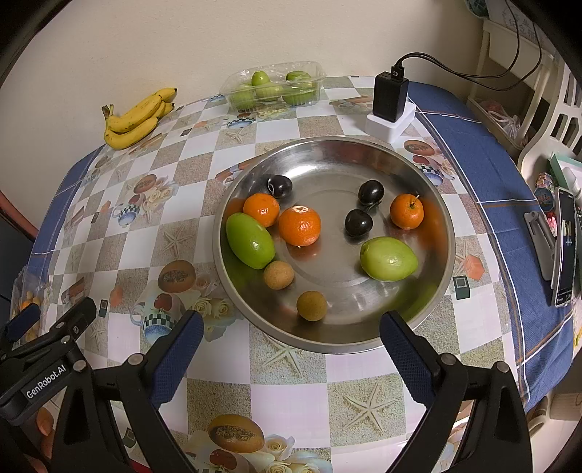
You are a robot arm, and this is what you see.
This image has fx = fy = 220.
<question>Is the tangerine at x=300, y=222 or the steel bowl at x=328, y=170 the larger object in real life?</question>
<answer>steel bowl</answer>
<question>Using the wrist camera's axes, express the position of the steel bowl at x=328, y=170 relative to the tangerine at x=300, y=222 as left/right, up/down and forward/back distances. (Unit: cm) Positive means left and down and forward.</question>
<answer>(-3.8, -7.4, 6.1)</answer>
